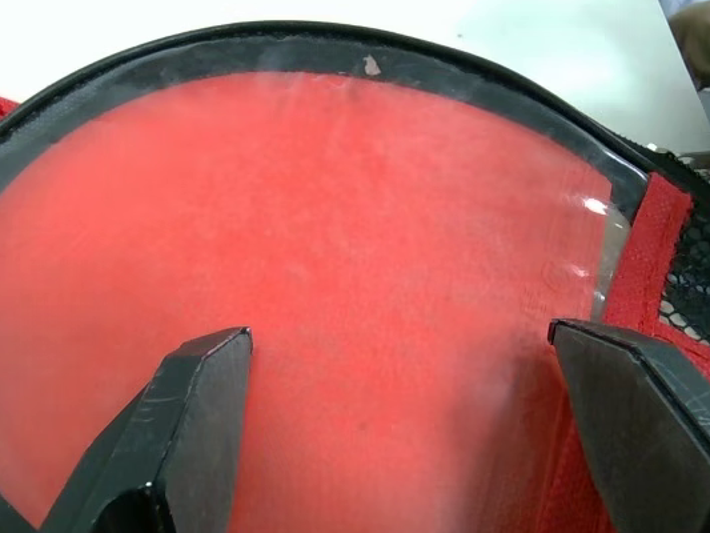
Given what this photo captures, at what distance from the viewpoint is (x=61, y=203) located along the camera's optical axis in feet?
0.418

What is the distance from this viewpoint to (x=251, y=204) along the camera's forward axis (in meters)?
0.133

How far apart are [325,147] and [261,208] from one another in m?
0.027

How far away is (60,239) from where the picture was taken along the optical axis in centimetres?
12.2

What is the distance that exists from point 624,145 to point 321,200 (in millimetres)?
83

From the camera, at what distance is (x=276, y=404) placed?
0.334 feet

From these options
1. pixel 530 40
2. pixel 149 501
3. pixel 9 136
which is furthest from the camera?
pixel 530 40

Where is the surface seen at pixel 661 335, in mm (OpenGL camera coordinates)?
(67, -15, -114)

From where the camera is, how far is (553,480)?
0.311ft

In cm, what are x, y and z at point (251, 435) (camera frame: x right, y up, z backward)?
(-2.0, -3.2, -9.8)

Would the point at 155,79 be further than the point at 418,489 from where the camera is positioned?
Yes

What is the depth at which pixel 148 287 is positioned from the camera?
0.116 m

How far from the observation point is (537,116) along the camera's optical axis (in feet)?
0.491

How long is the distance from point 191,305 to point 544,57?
0.178m

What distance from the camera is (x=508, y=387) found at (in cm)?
10.8

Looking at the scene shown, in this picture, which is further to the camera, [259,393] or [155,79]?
[155,79]

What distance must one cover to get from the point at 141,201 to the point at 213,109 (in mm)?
37

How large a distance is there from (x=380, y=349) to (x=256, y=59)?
4.00 inches

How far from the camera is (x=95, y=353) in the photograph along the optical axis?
10.5 cm

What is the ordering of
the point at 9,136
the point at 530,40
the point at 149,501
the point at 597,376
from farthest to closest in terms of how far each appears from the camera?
the point at 530,40 → the point at 9,136 → the point at 597,376 → the point at 149,501

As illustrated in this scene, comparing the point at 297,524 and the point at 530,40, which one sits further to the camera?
the point at 530,40

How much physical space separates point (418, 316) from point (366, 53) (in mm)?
90

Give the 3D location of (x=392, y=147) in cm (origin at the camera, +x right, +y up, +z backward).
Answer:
(1.0, 3.2, -14.5)
